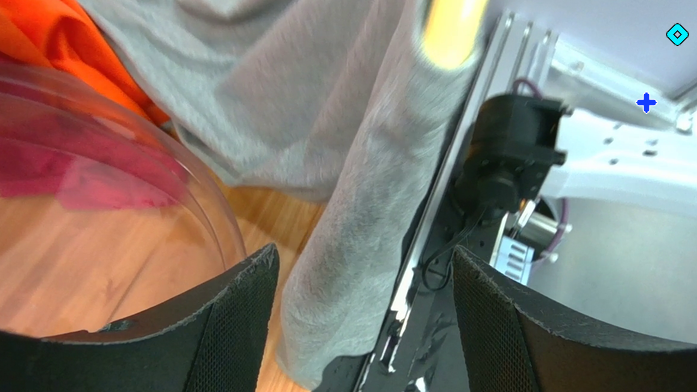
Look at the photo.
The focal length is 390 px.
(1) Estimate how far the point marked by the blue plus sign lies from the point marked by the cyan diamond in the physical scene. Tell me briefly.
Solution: roughly 9.1 centimeters
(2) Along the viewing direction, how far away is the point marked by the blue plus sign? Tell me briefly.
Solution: 53.7 centimeters, roughly.
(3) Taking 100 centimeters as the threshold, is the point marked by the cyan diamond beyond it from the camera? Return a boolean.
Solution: False
